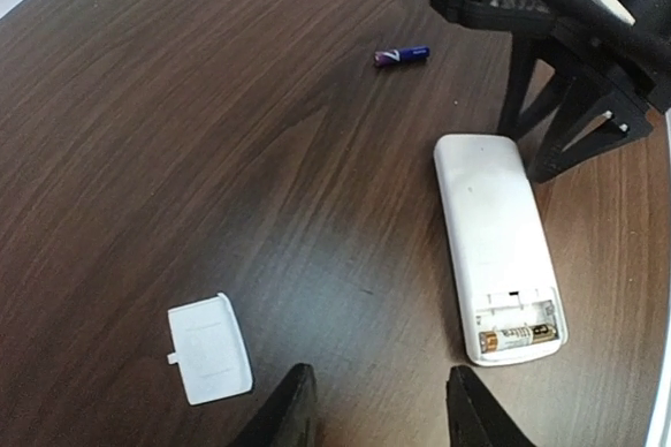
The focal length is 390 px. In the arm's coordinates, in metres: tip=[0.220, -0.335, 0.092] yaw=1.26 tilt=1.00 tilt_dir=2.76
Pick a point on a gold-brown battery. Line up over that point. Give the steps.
Gold-brown battery: at (523, 336)
Where the gripper would land: (361, 391)
Error right in the picture ~ 0.079 m
Error up in the picture ~ 0.023 m
Picture right, in the arm's axes = (cos(yaw), sin(yaw)) = (cos(1.26), sin(1.26)) = (0.306, 0.952)
Picture up, in the arm's axes = (-sin(yaw), cos(yaw)) = (-0.952, 0.306)
Move = error right * picture right + error up * picture up = 0.079 * (0.306, 0.952) + 0.023 * (-0.952, 0.306) = (0.002, 0.082) m
Goal = tip + move = (0.220, -0.335) + (0.002, 0.082) = (0.222, -0.253) m
Distance to move = sqrt(0.002**2 + 0.082**2) = 0.082 m
Already lined up (within 0.02 m)? 0.082 >= 0.02, so no
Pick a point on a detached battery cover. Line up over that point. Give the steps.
Detached battery cover: at (211, 355)
Where the gripper would land: (361, 391)
Error right in the picture ~ -0.073 m
Error up in the picture ~ 0.010 m
Picture right, in the arm's axes = (cos(yaw), sin(yaw)) = (cos(1.26), sin(1.26)) = (0.306, 0.952)
Picture up, in the arm's axes = (-sin(yaw), cos(yaw)) = (-0.952, 0.306)
Move = error right * picture right + error up * picture up = -0.073 * (0.306, 0.952) + 0.010 * (-0.952, 0.306) = (-0.032, -0.066) m
Goal = tip + move = (0.220, -0.335) + (-0.032, -0.066) = (0.188, -0.401) m
Distance to move = sqrt((-0.032)**2 + (-0.066)**2) = 0.073 m
Already lined up (within 0.02 m)? 0.073 >= 0.02, so no
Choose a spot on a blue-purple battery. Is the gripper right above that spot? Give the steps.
Blue-purple battery: at (384, 58)
Where the gripper would land: (361, 391)
Error right in the picture ~ 0.010 m
Error up in the picture ~ 0.214 m
Picture right, in the arm's axes = (cos(yaw), sin(yaw)) = (cos(1.26), sin(1.26)) = (0.306, 0.952)
Picture up, in the arm's axes = (-sin(yaw), cos(yaw)) = (-0.952, 0.306)
Move = error right * picture right + error up * picture up = 0.010 * (0.306, 0.952) + 0.214 * (-0.952, 0.306) = (-0.201, 0.075) m
Goal = tip + move = (0.220, -0.335) + (-0.201, 0.075) = (0.019, -0.260) m
Distance to move = sqrt((-0.201)**2 + 0.075**2) = 0.215 m
Lined up (within 0.02 m)? 0.215 >= 0.02, so no
